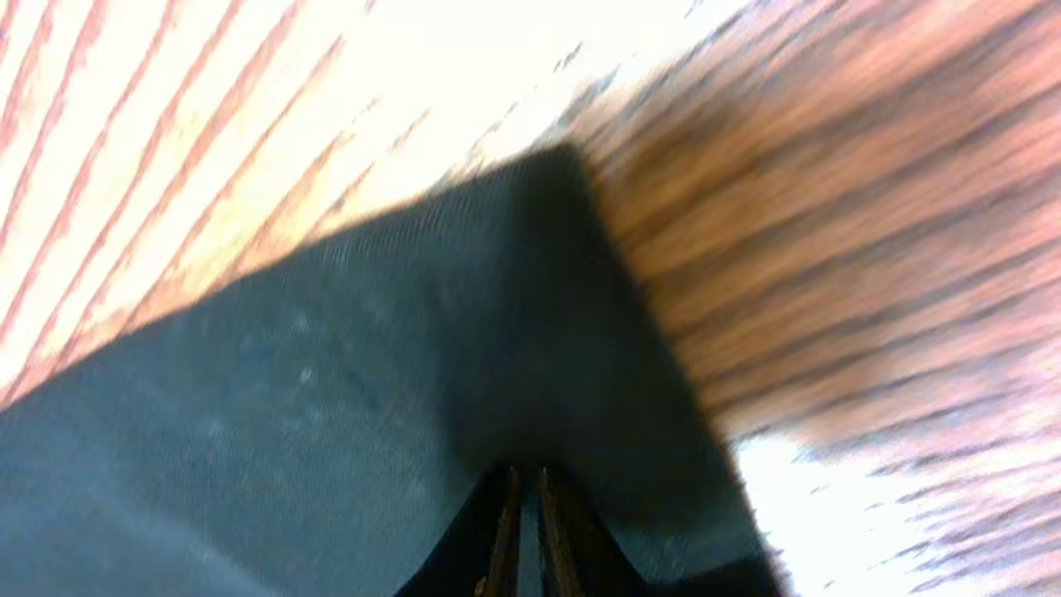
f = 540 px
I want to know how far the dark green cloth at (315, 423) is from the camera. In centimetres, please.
10.8cm
